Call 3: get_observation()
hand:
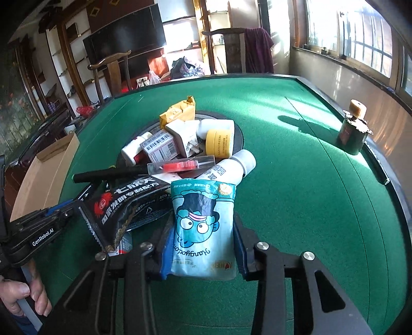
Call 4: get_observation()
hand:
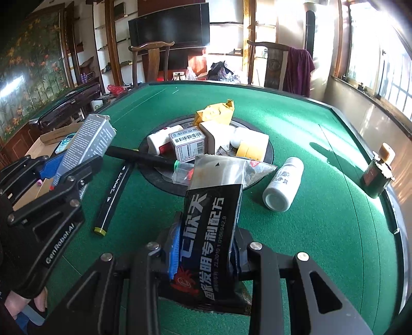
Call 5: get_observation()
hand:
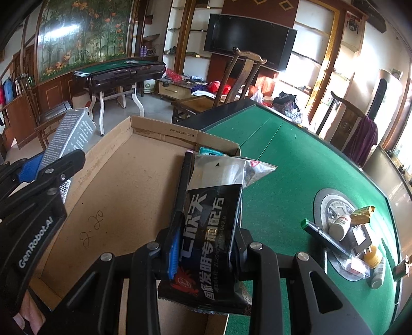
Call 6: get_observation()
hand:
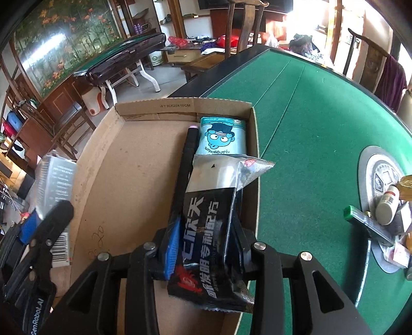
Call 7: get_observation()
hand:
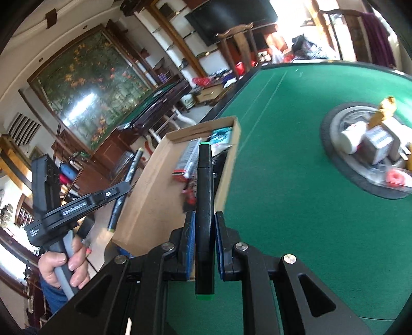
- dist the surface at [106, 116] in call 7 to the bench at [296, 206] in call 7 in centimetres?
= 316.2
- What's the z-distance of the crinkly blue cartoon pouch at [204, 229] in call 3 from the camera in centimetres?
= 9.4
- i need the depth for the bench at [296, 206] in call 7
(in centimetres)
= 17.7
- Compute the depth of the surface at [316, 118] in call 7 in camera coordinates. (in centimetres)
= 24.0
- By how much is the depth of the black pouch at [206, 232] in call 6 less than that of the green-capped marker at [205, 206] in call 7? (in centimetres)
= 3.2
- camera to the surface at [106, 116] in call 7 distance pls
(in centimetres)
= 240.4
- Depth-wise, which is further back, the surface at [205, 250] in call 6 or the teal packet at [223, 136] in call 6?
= teal packet at [223, 136] in call 6
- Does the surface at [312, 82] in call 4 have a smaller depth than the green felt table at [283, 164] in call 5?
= no
